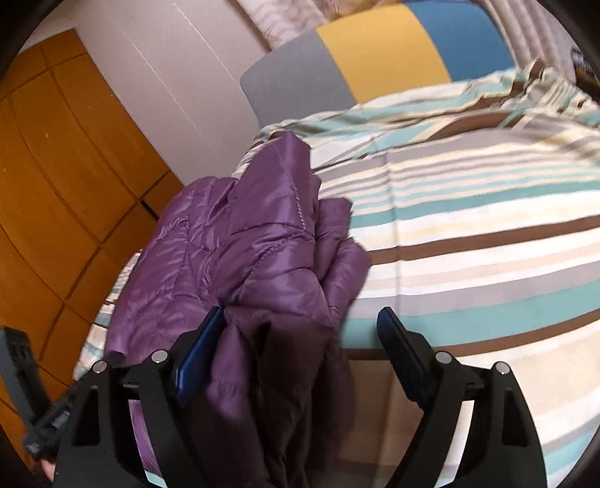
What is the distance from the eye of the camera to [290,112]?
2.380 ft

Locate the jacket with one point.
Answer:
[244,255]

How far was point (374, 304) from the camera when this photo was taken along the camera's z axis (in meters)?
0.156

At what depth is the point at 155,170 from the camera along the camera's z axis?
1.310 metres

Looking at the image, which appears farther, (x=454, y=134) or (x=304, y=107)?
(x=304, y=107)

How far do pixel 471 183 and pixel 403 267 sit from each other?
126mm

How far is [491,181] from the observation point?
0.166m

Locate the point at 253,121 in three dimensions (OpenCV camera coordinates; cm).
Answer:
(-24.6, -70.8, 109.1)

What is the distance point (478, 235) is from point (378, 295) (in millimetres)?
98

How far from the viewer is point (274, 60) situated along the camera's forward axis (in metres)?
0.629

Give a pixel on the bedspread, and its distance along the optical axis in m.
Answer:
(468, 233), 0.149 m

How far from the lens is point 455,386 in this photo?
5.5cm

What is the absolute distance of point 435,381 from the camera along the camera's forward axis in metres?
0.063

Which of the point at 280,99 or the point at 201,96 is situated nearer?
the point at 280,99

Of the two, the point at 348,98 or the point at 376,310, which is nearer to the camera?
the point at 376,310

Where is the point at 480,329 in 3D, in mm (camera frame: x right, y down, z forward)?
(110, 47, 101)

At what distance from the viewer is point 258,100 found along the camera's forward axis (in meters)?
0.732

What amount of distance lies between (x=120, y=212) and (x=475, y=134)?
5.164 ft

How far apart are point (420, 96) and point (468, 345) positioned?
29.61 inches
